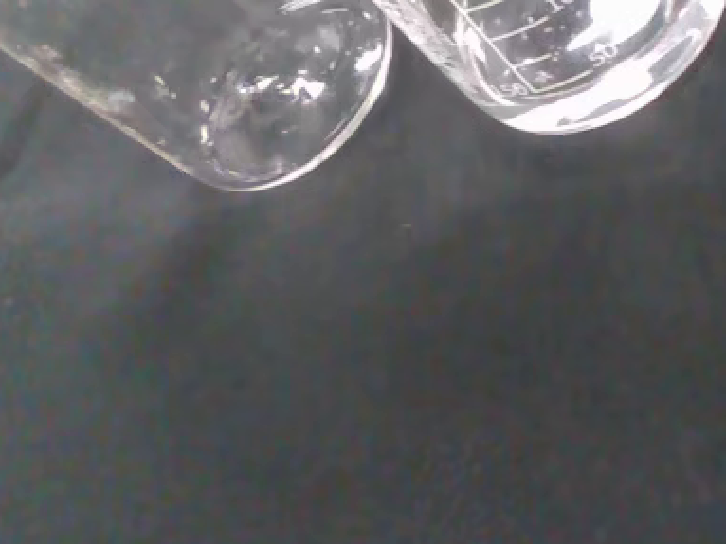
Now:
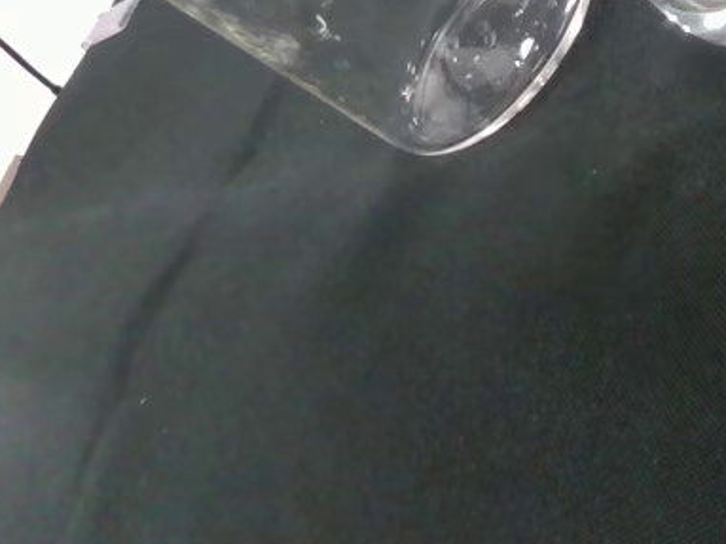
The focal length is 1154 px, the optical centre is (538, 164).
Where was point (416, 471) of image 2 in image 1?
[249, 479]
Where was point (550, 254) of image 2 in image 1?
[368, 294]
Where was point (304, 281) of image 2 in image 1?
[100, 301]
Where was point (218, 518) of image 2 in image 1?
[29, 524]
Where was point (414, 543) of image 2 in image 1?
[253, 540]
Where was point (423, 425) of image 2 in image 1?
[253, 439]
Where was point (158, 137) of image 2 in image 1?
out of view
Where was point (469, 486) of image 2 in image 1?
[305, 491]
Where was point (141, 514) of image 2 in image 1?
out of view
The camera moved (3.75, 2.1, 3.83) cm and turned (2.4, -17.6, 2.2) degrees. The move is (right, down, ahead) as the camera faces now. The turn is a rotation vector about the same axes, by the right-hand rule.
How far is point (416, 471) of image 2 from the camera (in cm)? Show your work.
In image 1: (249, 479)
Lens distortion: small
Corrected for the turn = (249, 479) rotated by (-2.4, 17.6, -2.2) degrees = (621, 527)
Disparity in x = 621 - 416 = 205 px
Pixels from centre = 621 - 538 = 83 px
Depth = (focal length × move right - pixels from centre × move ahead) / disparity = (1154 × 3.75 - 83 × 3.83) / 205 = (4327.5 - 317.89) / 205 = 4009.61 / 205 = 19.6 cm
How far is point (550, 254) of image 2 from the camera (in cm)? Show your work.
In image 1: (368, 294)
Lens distortion: small
Corrected for the turn = (368, 294) rotated by (-2.4, 17.6, -2.2) degrees = (731, 344)
Disparity in x = 731 - 550 = 181 px
Pixels from centre = 731 - 538 = 193 px
Depth = (focal length × move right - pixels from centre × move ahead) / disparity = (1154 × 3.75 - 193 × 3.83) / 181 = (4327.5 - 739.19) / 181 = 3588.31 / 181 = 19.8 cm
